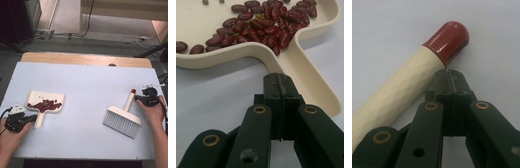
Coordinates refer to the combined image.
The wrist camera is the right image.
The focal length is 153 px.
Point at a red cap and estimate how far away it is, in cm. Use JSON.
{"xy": [447, 40], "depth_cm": 11.0}
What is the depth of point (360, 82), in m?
0.122
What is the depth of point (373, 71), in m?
0.124
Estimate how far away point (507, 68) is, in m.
0.115
